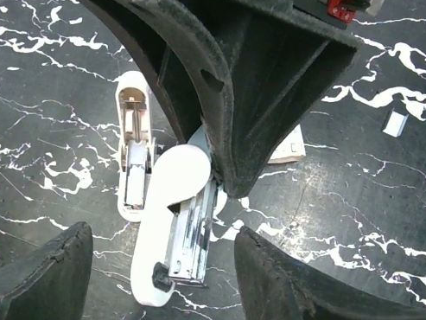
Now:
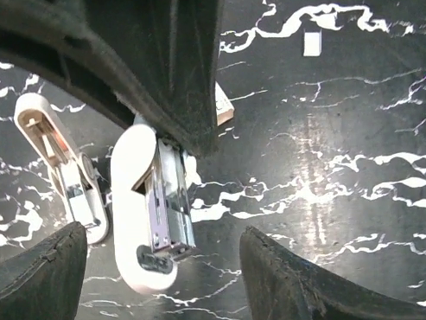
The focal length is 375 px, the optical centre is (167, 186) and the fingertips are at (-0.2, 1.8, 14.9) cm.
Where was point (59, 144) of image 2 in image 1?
[140, 124]
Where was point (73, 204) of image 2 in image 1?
[129, 181]
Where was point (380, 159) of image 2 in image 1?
[409, 251]
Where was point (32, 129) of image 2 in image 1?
[124, 103]
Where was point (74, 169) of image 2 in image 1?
[143, 151]
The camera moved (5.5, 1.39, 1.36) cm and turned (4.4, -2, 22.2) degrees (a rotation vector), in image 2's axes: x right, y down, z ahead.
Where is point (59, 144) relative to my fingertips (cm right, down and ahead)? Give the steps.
In image 1: (140, 124)
Lens distortion: small
With the camera's turn undone = (140, 124) rotated by (-4.4, 2, -22.2) degrees = (137, 165)
Disparity in x = 137 - 59 = 78 px
Pixels from centre = 137 - 167 = -30 px
Depth = (focal length * move right - pixels from centre * move ahead) / disparity = (375 * 5.5 - (-30) * 1.36) / 78 = (2062.5 - (-40.8)) / 78 = 2103.3 / 78 = 27.0 cm
Right of the camera = (x - centre x) * depth / focal length = (59 - 167) * 27.0 / 375 = -7.8 cm
Down from the camera = (y - centre y) * depth / focal length = (144 - 186) * 27.0 / 375 = -3.0 cm
Offset = (right, down, depth) - fingertips = (-7.8, -3.0, 27.0) - (-0.2, 1.8, 14.9) = (-7.6, -4.8, 12.1) cm
Between the fingers? no
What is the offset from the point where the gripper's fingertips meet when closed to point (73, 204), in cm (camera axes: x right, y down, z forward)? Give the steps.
In image 1: (129, 181)
Lens distortion: small
With the camera's turn undone = (129, 181) rotated by (-4.4, 2, -22.2) degrees = (148, 221)
Disparity in x = 148 - 73 = 75 px
Pixels from centre = 148 - 167 = -19 px
Depth = (focal length * move right - pixels from centre * move ahead) / disparity = (375 * 5.5 - (-19) * 1.36) / 75 = (2062.5 - (-25.84)) / 75 = 2088.34 / 75 = 27.8 cm
Right of the camera = (x - centre x) * depth / focal length = (73 - 167) * 27.8 / 375 = -7.0 cm
Down from the camera = (y - centre y) * depth / focal length = (204 - 186) * 27.8 / 375 = 1.3 cm
Offset = (right, down, depth) - fingertips = (-7.0, 1.3, 27.8) - (-0.2, 1.8, 14.9) = (-6.8, -0.5, 12.9) cm
Between the fingers? no
